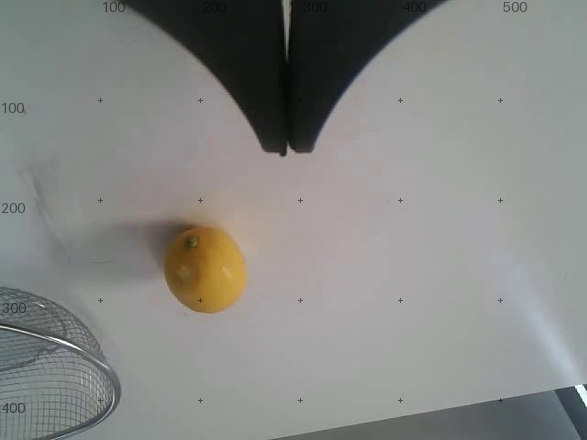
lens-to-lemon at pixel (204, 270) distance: 28.2 cm
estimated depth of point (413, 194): 31.9 cm
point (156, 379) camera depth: 47.5 cm
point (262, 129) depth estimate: 10.2 cm
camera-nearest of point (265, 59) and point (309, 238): Point (265, 59)
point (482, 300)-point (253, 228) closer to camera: Point (253, 228)
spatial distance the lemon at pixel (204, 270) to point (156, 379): 24.7 cm
